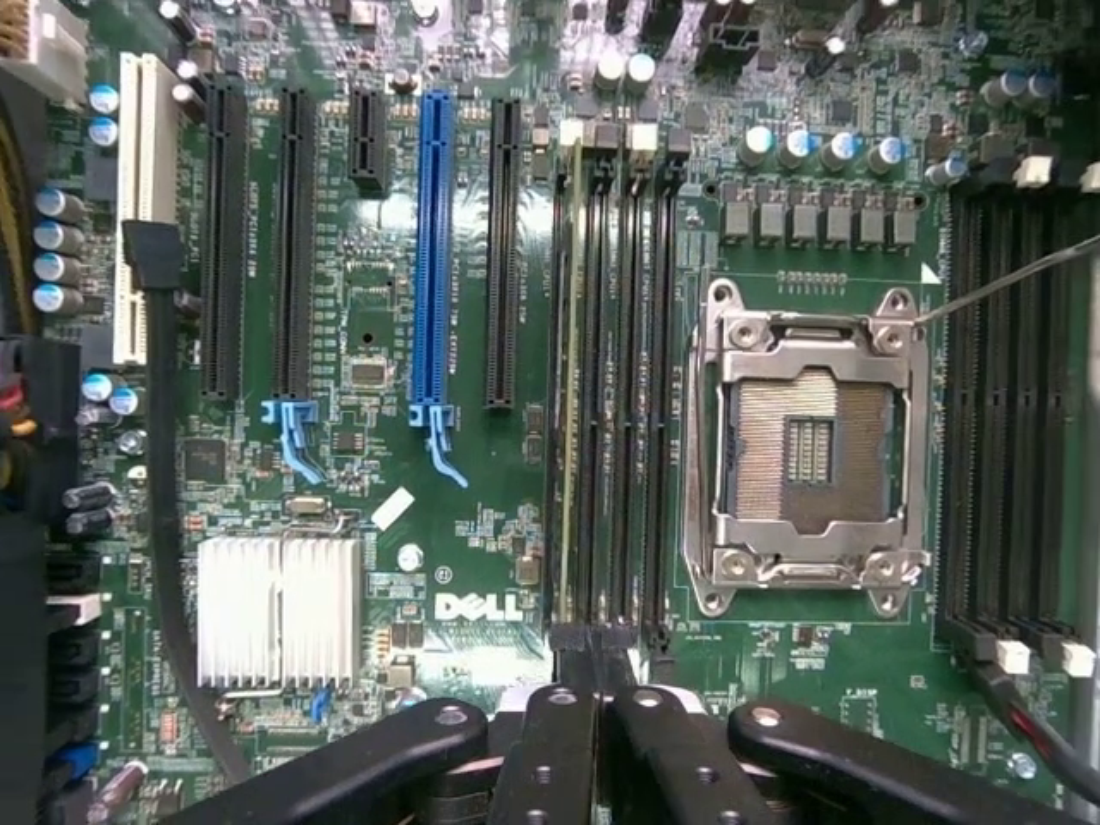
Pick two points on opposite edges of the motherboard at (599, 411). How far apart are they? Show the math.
Real span ≈ 30.6 cm
Edges: (74, 411), (1083, 411)
Apparent span = 1083 - 74 = 1009 px
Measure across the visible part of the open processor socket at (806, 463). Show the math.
Real span ≈ 8.3 cm
Edges: (806, 315), (806, 588)
Apparent span = 588 - 315 = 273 px
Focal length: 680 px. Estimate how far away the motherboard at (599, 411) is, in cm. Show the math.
Depth = focal length · real span / apparent span = 680 · 30.6 / 1009 = 20.6 cm
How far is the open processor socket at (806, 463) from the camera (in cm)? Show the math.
Depth = focal length · real span / apparent span = 680 · 8.3 / 273 = 20.7 cm
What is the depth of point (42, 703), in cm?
17.5
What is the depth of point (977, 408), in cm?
21.2
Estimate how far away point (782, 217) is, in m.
0.207
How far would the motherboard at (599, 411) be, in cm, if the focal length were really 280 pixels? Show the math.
Depth = focal length · real span / apparent span = 280 · 30.6 / 1009 = 8.5 cm
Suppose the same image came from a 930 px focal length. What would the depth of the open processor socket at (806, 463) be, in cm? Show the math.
Depth = focal length · real span / apparent span = 930 · 8.3 / 273 = 28.3 cm
